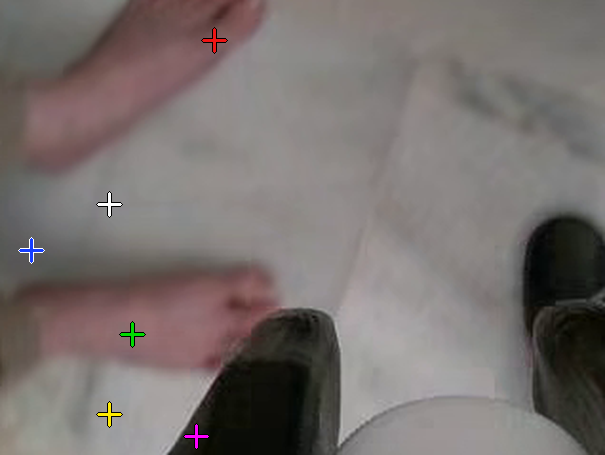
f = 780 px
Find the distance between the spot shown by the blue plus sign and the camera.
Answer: 724 millimetres
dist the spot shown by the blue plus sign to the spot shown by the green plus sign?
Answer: 147 millimetres
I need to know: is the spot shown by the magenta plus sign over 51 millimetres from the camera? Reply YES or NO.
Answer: YES
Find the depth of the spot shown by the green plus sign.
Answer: 645 millimetres
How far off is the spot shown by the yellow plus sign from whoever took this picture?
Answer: 712 millimetres
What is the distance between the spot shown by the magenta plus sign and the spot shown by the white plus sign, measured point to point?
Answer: 650 millimetres
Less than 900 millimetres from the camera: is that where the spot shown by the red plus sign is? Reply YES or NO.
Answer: YES
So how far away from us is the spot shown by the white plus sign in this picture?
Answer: 699 millimetres
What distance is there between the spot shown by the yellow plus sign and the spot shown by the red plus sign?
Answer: 344 millimetres
